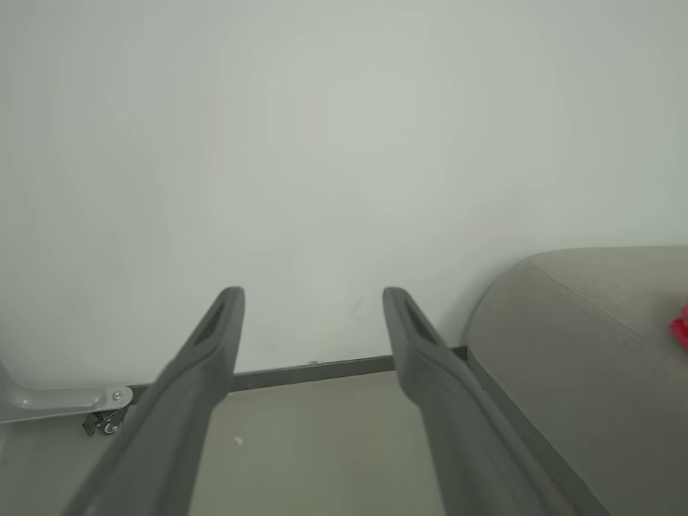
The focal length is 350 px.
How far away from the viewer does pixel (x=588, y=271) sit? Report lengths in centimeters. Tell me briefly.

The camera is separated from pixel (x=588, y=271) by 58.9 cm.

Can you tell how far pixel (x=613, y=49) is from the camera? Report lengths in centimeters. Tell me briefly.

Measured from the camera, pixel (x=613, y=49) is 56.4 cm away.

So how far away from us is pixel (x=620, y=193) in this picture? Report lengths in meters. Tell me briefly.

From the lens, pixel (x=620, y=193) is about 0.735 m away.

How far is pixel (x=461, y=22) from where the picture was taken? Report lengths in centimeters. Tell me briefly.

Seen from the camera, pixel (x=461, y=22) lies at a depth of 47.7 cm.

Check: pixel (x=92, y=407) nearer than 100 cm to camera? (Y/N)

Y.

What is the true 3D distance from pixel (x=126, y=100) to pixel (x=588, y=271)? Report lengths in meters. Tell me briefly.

Straight-line distance, pixel (x=126, y=100) to pixel (x=588, y=271): 0.722 m.

